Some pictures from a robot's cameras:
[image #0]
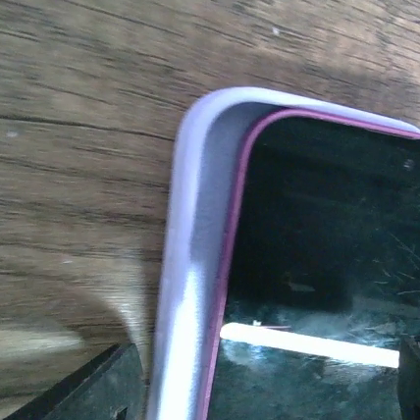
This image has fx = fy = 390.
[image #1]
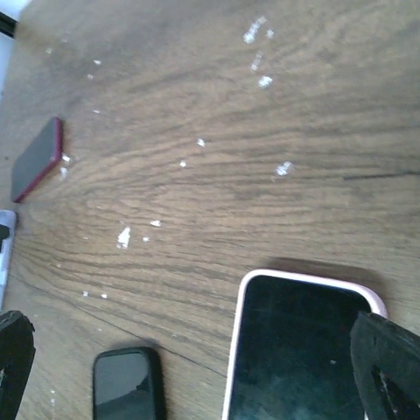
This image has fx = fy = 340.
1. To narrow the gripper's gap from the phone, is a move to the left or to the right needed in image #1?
right
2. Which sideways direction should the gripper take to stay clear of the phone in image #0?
left
